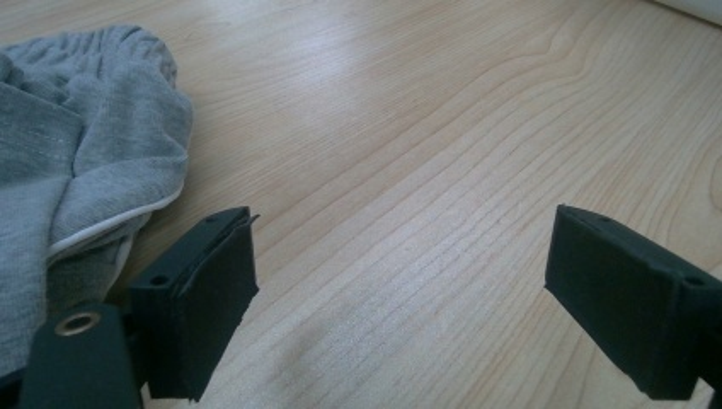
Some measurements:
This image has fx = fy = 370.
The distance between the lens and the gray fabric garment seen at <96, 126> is 13.3 cm.
